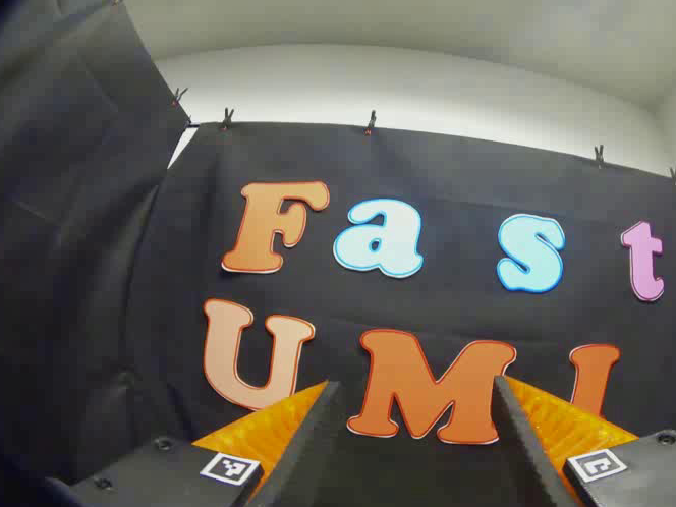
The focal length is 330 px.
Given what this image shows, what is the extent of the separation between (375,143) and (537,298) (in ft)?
1.838

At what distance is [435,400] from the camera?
22.73 inches

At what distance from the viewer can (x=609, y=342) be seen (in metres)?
0.505

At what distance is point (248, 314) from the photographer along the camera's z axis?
0.696 m

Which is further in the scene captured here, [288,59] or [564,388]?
[288,59]

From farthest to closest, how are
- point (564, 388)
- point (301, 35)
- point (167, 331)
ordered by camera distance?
1. point (301, 35)
2. point (167, 331)
3. point (564, 388)

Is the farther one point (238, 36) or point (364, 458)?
point (238, 36)

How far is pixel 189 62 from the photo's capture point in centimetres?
170.6

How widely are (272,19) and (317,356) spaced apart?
1934 millimetres

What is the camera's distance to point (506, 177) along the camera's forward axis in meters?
0.655

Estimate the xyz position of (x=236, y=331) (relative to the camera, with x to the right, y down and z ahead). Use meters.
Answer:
(-0.235, 0.197, 0.695)

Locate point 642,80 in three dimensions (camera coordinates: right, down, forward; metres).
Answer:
(1.726, -1.188, 1.006)

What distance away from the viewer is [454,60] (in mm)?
1364

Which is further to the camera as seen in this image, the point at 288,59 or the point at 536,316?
the point at 288,59

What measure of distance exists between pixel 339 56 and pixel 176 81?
3.675ft

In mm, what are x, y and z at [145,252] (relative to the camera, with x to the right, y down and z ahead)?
(-556, 5, 814)

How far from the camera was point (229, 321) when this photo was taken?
703 millimetres

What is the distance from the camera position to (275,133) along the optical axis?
846 mm

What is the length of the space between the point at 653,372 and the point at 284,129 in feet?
4.007

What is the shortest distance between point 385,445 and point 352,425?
89 millimetres

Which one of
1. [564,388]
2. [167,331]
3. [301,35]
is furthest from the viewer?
[301,35]

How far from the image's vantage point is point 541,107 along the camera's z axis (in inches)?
48.20

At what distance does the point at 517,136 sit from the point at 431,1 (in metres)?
0.929
